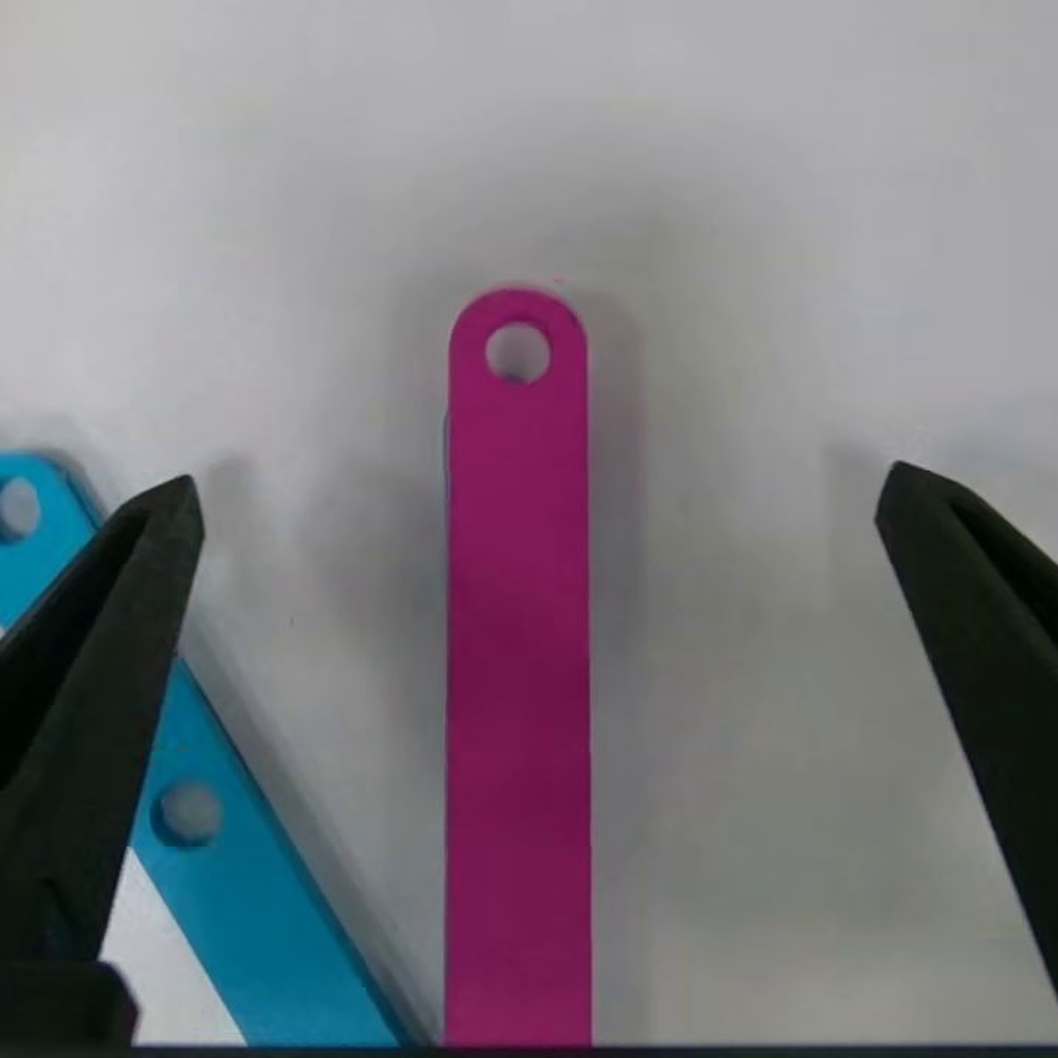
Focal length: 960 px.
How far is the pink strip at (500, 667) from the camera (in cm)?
13.0
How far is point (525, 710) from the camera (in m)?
0.132
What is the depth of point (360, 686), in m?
0.144
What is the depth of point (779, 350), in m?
0.152
